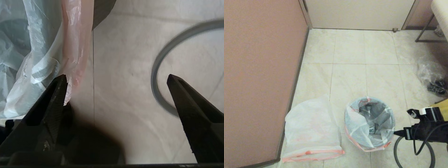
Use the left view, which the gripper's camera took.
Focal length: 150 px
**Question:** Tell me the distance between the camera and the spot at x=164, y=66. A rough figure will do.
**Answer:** Looks like 36 cm.

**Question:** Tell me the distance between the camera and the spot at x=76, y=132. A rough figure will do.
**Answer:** Looks like 55 cm.

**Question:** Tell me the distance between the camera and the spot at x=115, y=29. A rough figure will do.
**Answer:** Looks like 35 cm.

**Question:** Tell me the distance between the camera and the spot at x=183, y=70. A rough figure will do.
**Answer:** Looks like 35 cm.

